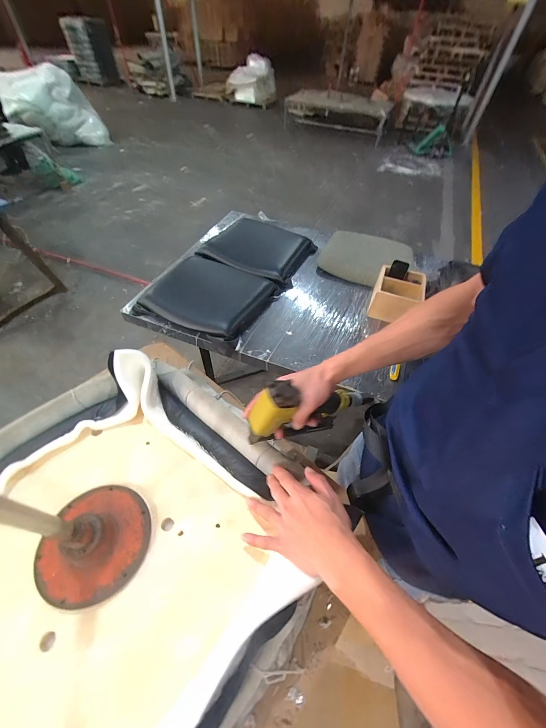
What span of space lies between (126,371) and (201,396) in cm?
13.9

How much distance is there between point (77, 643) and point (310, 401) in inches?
16.28

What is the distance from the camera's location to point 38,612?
1.151 ft

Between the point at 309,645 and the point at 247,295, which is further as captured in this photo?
the point at 247,295

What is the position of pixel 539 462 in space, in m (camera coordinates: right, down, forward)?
(0.150, 0.056, 0.158)

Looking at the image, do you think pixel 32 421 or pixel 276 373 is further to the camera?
pixel 276 373

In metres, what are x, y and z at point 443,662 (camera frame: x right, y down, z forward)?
(0.140, 0.244, 0.229)

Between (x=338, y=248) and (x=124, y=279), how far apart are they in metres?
2.011

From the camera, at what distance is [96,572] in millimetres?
370

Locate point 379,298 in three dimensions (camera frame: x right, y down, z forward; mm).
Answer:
(438, -270, 1153)

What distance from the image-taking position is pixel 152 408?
1.729ft

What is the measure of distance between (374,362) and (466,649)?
30.6 centimetres

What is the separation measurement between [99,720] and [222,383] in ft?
5.380

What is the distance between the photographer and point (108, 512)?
413 mm

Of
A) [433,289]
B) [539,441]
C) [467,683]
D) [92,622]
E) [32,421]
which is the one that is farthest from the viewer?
[433,289]

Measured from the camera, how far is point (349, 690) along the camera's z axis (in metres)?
0.868

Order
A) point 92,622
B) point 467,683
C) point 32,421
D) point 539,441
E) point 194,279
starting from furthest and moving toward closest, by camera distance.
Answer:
point 194,279 → point 32,421 → point 92,622 → point 467,683 → point 539,441

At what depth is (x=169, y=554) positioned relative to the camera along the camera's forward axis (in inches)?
15.59

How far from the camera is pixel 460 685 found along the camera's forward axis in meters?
0.216

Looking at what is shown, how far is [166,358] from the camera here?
712mm

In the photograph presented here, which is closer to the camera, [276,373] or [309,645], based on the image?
[309,645]

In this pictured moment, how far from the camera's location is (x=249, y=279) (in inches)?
53.68

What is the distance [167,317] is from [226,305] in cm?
35.5
